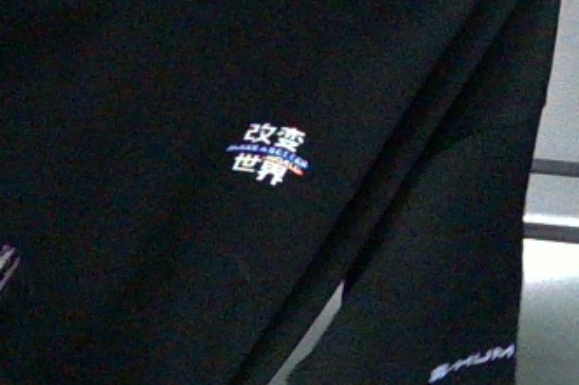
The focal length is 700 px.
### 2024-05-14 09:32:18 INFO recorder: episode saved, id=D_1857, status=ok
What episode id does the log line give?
D_1857

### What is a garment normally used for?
It is worn to cover the body.

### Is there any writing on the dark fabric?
Yes, there is printed writing on the dark fabric.

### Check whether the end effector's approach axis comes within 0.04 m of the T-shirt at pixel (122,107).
no

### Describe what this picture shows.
A piece of black fabric, which looks like a garment, with a small printed design of Chinese characters and more lettering near the lower right, lies in front of a pale grey surface.

